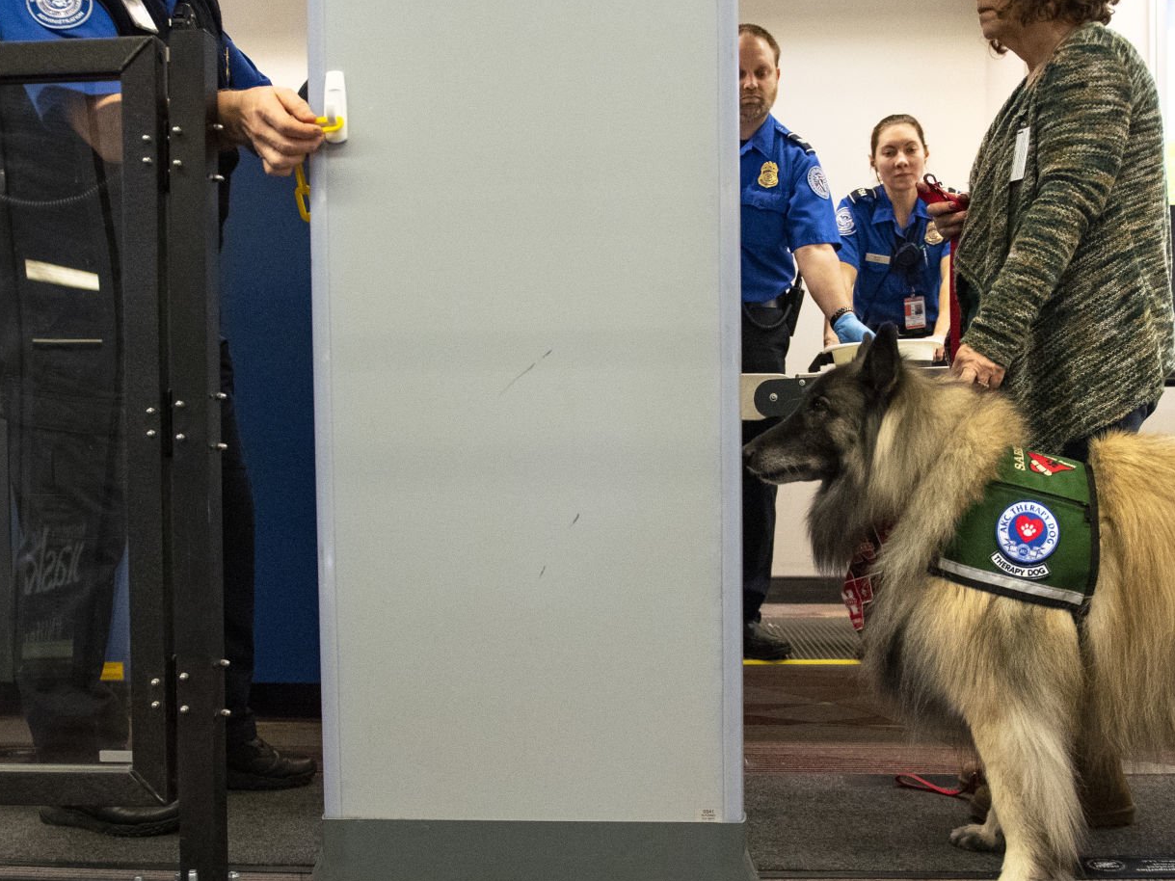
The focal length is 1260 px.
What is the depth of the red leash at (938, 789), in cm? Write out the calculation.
Opposite edges: (894, 779), (975, 790)
Actual size ≈ 18.3 cm
Apparent size = √((975 - 894)² + (790 - 779)²) = 82 px
Depth = focal length · actual size / apparent size = 1260 · 18.3 / 82 = 281.2 cm
